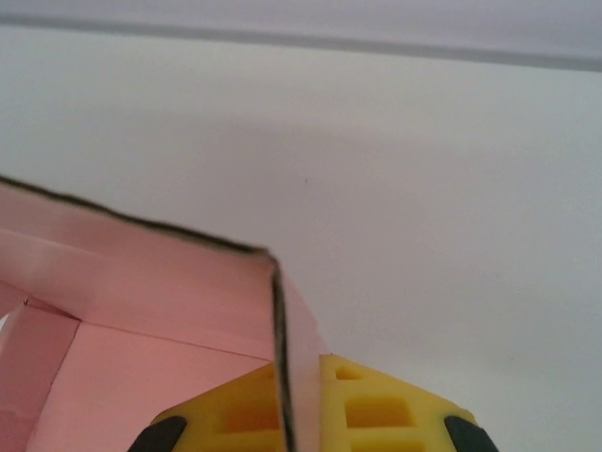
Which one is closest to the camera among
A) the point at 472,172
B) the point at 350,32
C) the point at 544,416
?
the point at 544,416

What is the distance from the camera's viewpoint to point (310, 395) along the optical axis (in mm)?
73

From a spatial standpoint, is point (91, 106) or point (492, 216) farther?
point (91, 106)

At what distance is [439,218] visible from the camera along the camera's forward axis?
0.978ft

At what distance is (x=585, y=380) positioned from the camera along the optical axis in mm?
234

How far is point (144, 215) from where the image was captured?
319mm

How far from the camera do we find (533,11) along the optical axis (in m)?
0.376

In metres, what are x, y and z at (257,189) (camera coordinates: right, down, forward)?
(-0.036, -0.030, 0.324)

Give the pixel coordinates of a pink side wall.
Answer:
(137, 272)

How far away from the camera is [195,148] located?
352 millimetres

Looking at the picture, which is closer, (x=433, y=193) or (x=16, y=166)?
(x=433, y=193)

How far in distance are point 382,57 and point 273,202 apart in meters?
0.203

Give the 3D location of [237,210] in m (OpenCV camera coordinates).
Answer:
(-0.051, -0.012, 0.315)

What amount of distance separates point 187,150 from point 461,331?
265mm

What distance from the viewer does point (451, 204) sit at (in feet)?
0.996

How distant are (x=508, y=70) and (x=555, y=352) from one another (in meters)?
0.269

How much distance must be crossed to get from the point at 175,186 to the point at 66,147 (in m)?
0.122

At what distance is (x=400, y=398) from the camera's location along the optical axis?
0.231 feet
